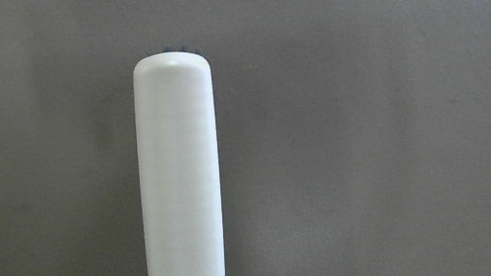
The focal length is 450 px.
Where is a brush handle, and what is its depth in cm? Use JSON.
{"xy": [174, 98], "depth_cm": 22.1}
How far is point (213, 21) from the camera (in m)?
0.277
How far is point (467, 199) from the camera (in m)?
0.276
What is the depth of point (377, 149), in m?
0.276
